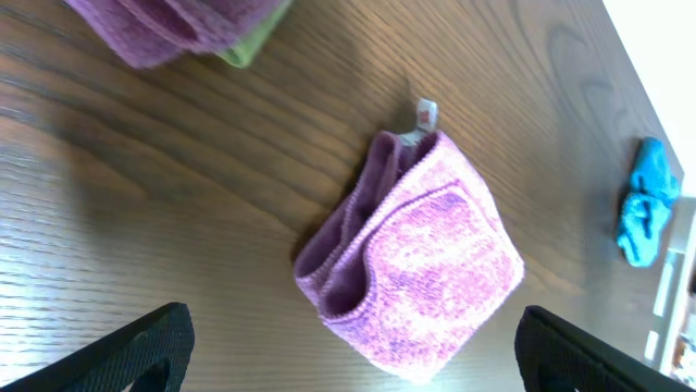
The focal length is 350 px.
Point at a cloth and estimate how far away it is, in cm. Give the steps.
Position in the image: (409, 266)
Endpoints: (340, 336), (478, 173)
Size in pixels = sqrt((478 - 340)^2 + (336 - 173)^2) = 214 px
Physical size ≈ 11.6 cm
Distance from the camera = focal length * physical size / size in pixels = 350 * 11.6 / 214 = 19.0 cm
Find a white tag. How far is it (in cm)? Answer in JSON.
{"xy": [426, 109], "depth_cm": 23.3}
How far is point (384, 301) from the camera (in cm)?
20.2
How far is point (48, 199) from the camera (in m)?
0.132
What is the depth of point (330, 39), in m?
0.197
